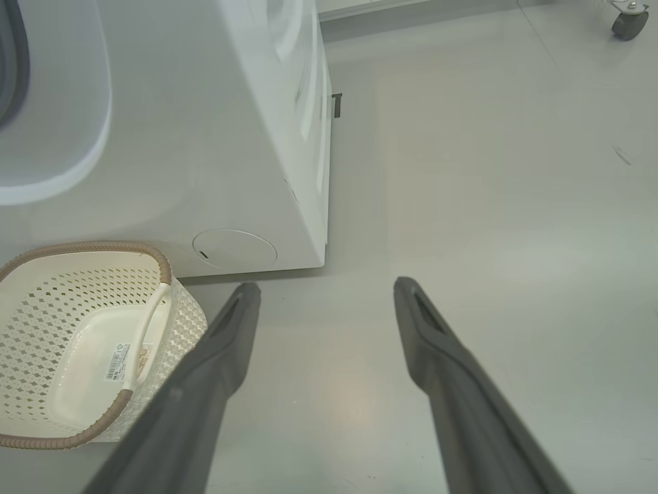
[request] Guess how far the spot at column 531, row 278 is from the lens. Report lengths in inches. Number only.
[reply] 18.4
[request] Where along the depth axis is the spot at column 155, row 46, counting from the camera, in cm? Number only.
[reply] 24.8
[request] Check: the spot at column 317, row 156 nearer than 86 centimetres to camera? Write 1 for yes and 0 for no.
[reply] 1
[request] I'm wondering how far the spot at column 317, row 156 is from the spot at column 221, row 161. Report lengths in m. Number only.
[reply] 0.210
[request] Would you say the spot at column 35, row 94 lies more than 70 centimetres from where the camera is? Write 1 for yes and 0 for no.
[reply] 0
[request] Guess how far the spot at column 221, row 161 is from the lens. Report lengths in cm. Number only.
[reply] 33.6
